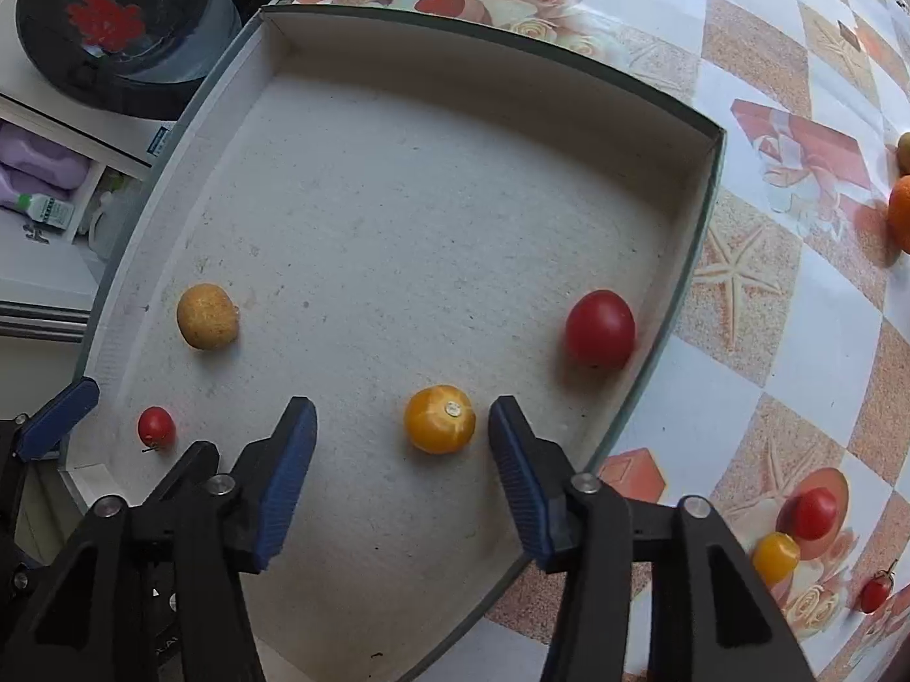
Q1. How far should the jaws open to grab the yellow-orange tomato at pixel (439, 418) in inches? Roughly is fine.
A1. about 1 inch

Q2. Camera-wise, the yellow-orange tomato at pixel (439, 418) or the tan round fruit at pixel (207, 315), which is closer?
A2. the yellow-orange tomato

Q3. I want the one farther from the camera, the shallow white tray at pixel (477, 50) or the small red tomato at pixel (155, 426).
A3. the small red tomato

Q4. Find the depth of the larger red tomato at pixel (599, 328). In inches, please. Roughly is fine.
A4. about 4 inches

